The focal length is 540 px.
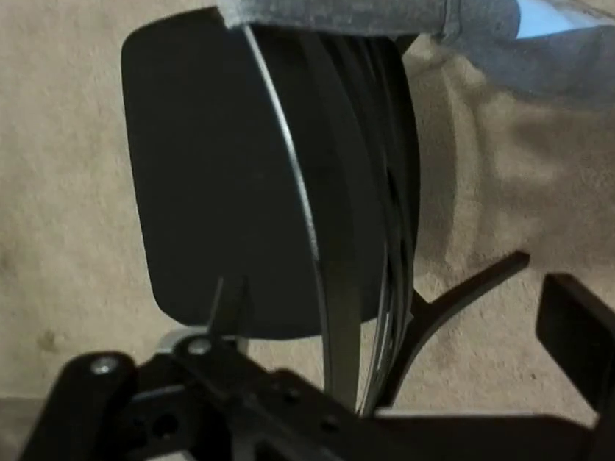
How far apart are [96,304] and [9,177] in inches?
20.90

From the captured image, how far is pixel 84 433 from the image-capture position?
0.284 ft

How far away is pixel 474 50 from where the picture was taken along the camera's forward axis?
40.4 cm

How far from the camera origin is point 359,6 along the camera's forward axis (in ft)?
0.788

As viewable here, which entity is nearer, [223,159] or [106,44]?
[223,159]

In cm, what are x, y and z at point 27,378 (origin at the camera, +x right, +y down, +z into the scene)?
(-105.9, 56.0, 200.9)

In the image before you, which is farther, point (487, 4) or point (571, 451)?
point (487, 4)

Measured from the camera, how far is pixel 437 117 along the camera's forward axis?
1.041 m

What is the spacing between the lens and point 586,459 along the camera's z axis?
76mm

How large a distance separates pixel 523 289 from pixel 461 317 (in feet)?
0.452

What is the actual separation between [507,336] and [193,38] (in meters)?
0.785

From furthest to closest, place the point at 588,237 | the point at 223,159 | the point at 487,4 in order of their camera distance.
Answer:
1. the point at 588,237
2. the point at 223,159
3. the point at 487,4

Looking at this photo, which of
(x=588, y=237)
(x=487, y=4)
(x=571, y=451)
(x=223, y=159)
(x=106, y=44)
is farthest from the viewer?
(x=106, y=44)

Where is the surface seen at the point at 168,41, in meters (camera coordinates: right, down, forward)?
(-0.184, -0.251, 0.720)

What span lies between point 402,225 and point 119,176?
49.92 inches

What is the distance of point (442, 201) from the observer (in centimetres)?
106.9

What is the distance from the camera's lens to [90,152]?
1.523 m

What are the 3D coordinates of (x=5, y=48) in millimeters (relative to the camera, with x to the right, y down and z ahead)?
(-920, -556, 1642)

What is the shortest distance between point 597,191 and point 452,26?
67.7 centimetres

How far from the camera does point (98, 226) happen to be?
157.0 centimetres

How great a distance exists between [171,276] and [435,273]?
0.562 m

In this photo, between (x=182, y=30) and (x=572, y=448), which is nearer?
(x=572, y=448)

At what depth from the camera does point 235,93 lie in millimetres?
687
